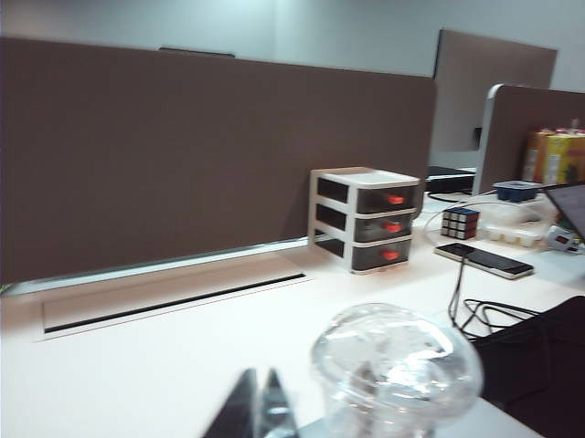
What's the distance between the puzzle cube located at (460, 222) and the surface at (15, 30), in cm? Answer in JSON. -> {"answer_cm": 343}
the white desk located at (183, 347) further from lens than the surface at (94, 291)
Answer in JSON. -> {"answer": false}
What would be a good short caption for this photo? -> An office desk with a few everyday items, seen from a gripper.
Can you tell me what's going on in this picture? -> A clear, rounded plastic-looking object sits close to the camera on a white desk, with a small drawer unit, a puzzle cube, a phone and black cables further back in front of dark partitions.
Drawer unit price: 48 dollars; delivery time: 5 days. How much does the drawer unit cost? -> 48 dollars.
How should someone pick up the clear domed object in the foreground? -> Gently, around its sides, without squeezing hard.
